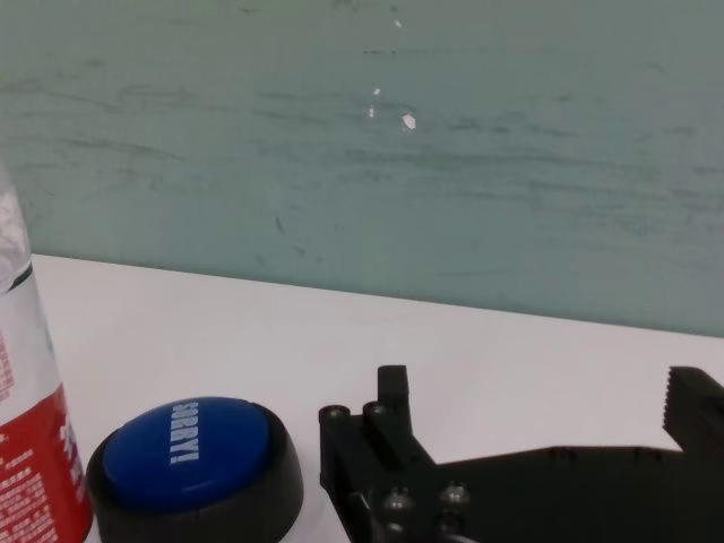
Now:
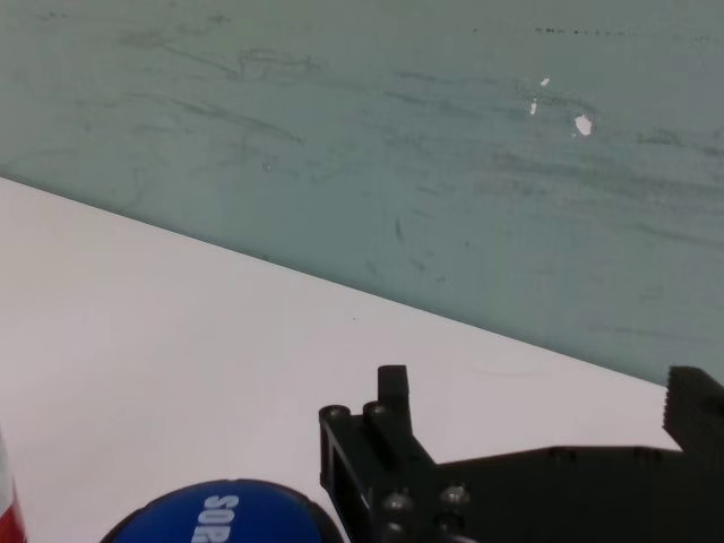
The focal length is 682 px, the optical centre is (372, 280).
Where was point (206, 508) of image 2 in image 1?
[175, 410]
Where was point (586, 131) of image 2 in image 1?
[412, 126]
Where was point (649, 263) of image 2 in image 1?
[471, 218]
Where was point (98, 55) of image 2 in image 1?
out of view
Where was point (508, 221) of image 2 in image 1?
[365, 202]
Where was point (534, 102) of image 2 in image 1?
[371, 107]
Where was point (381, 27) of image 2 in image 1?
[243, 59]
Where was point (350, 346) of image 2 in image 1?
[252, 320]
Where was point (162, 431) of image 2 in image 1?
[108, 400]
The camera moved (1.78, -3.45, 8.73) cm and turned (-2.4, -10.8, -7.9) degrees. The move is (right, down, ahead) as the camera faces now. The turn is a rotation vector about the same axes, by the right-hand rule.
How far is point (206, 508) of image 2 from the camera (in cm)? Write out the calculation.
In image 1: (175, 410)
Lens distortion: small
Corrected for the turn = (175, 410) rotated by (2.4, 10.8, 7.9) degrees = (296, 358)
Shift in y = 358 − 508 = -150 px
Pixels from centre = 358 − 280 = 78 px
Depth = (focal length × move down − pixels from centre × move ahead) / shift = (682 × (-3.45) − 78 × 8.73) / (-150) = (-2352.9 − 680.94) / (-150) = -3033.84 / (-150) = 20.2 cm
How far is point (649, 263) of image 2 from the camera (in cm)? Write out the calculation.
In image 1: (471, 218)
Lens distortion: small
Corrected for the turn = (471, 218) rotated by (2.4, 10.8, 7.9) degrees = (618, 210)
Shift in y = 210 − 263 = -53 px
Pixels from centre = 210 − 280 = -70 px
Depth = (focal length × move down − pixels from centre × move ahead) / shift = (682 × (-3.45) − (-70) × 8.73) / (-53) = (-2352.9 − (-611.1)) / (-53) = -1741.8 / (-53) = 32.9 cm
